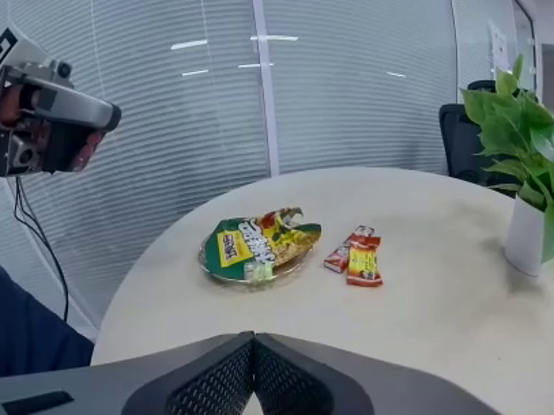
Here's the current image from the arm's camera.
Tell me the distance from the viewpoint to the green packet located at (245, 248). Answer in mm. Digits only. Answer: 278
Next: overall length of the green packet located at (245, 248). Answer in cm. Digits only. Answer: 16.0
